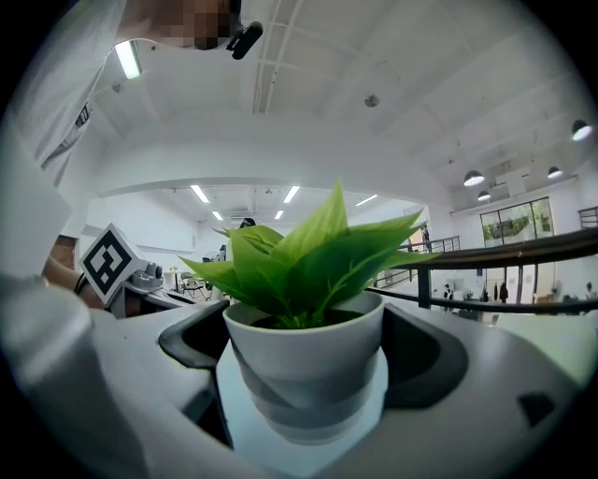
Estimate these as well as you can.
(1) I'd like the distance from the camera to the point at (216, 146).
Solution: 5 feet
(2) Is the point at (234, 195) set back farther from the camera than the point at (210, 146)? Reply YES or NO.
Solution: YES
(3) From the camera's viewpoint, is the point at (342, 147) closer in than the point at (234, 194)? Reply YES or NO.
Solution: YES
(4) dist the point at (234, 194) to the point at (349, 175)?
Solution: 13 feet
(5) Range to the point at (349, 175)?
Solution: 8 feet
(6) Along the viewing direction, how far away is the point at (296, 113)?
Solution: 7 feet
